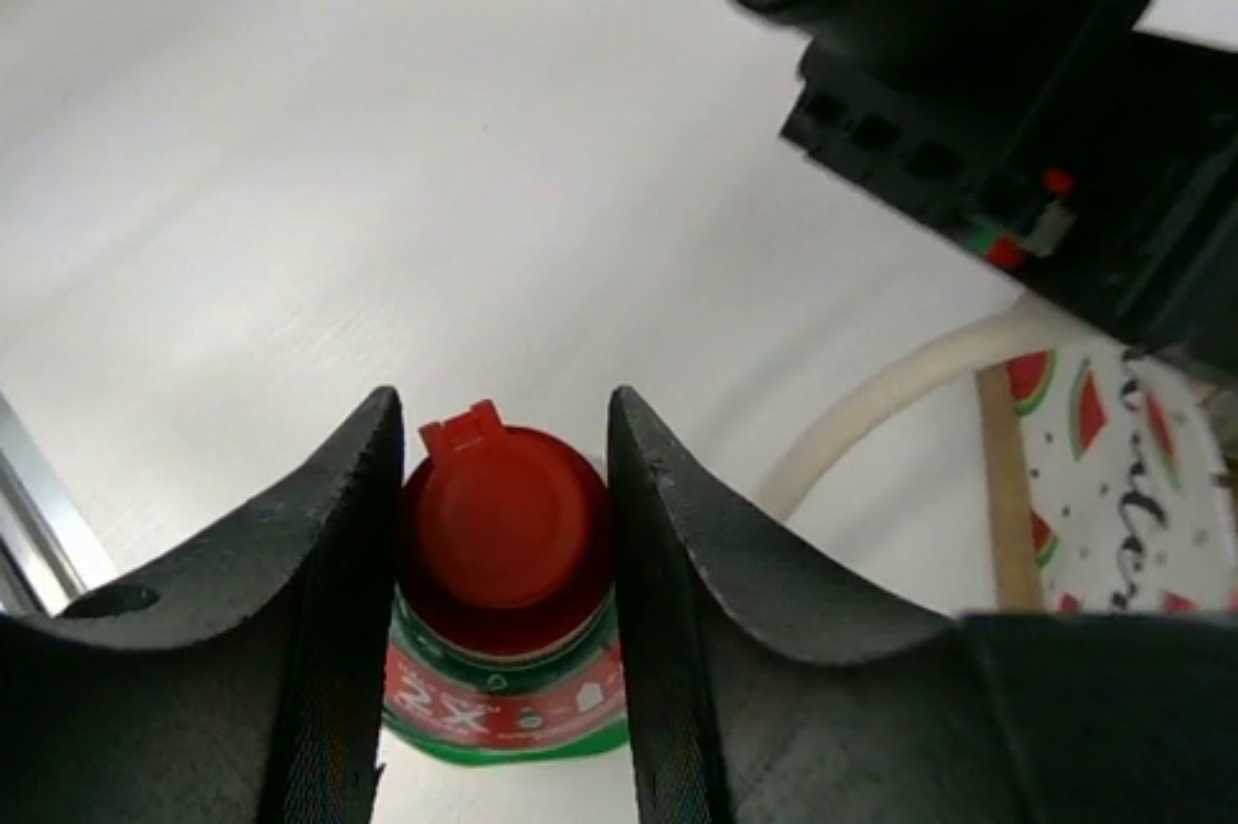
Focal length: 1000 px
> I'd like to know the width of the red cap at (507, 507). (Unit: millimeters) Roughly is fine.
24mm
